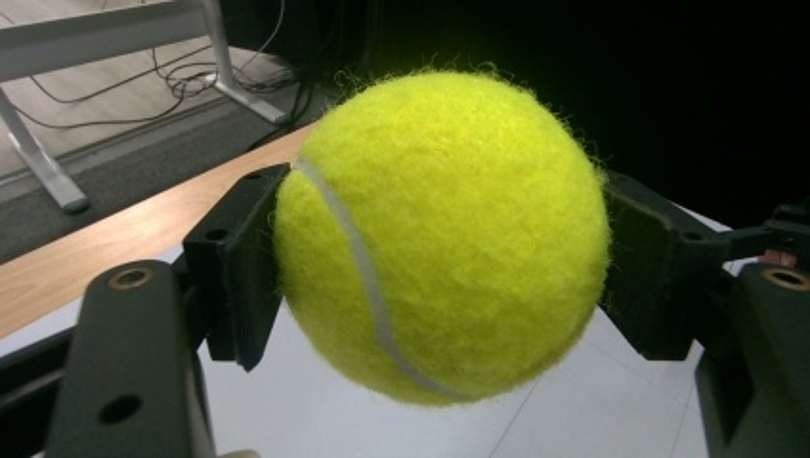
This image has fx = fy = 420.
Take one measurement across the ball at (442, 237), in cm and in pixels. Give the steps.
Actual span ≈ 6.9 cm
Opposite edges: (278, 262), (607, 213)
Span in the image = sqrt((607 - 278)^2 + (262 - 213)^2) = 333 px
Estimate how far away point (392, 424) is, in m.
0.265
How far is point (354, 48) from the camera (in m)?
1.649
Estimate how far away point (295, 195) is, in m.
0.085
